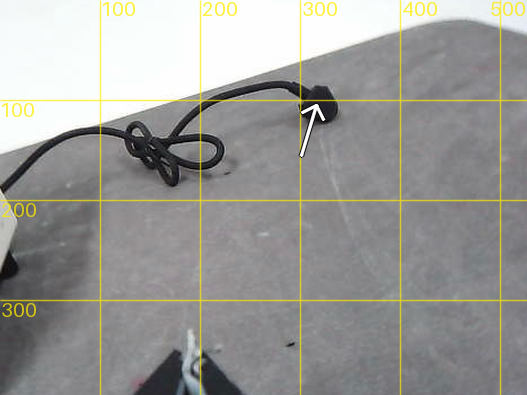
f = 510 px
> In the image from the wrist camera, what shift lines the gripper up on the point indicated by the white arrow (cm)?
Right: 12.8 centimeters, then up: 3.5 centimeters
